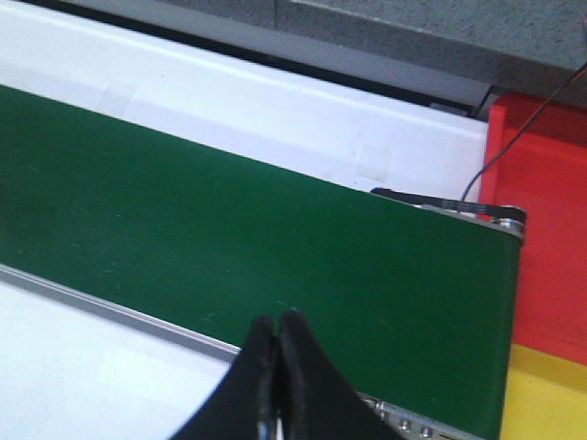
**Question:** Is the strip of image to the left of the red plastic tray at (540,176) narrower than the strip to its right?
**Answer:** no

**Question:** Say the red plastic tray at (540,176) is blown rightward. Does it drift toward the edge or the middle of the image?
**Answer:** the edge

